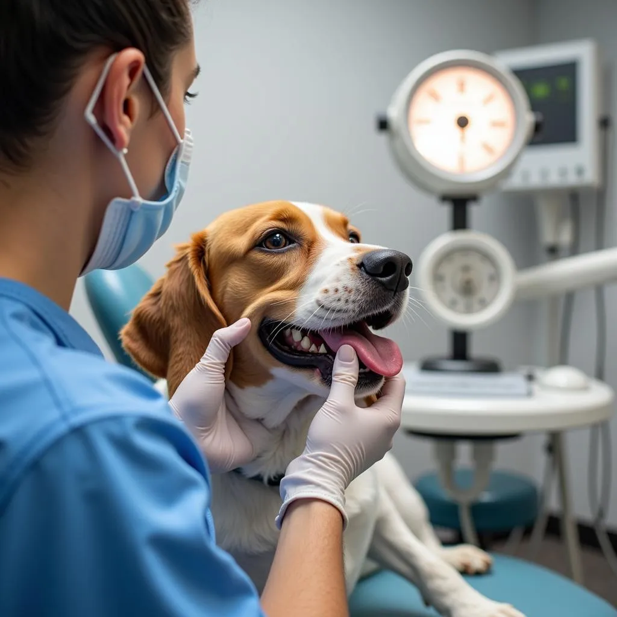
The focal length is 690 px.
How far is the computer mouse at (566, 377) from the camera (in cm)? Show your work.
Opposite edges: (537, 375), (589, 379)
Real span ≈ 12.3 cm
Apparent span = sqrt((589 - 537)^2 + (379 - 375)^2) = 52 px
Depth = focal length * real span / apparent span = 690 * 12.3 / 52 = 163.2 cm
